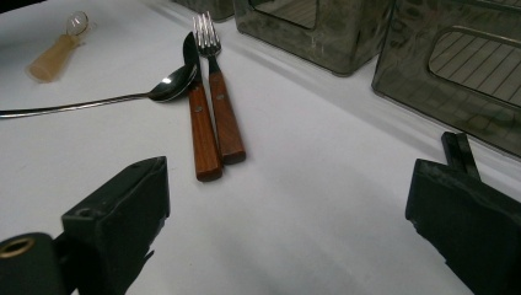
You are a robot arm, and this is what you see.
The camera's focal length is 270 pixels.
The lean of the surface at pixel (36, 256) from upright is 62°.
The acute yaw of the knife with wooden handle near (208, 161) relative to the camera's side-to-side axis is 75°.
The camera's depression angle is 49°.
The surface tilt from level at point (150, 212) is 90°.
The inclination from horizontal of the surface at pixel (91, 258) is 52°.
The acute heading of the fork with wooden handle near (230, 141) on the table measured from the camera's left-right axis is 75°.
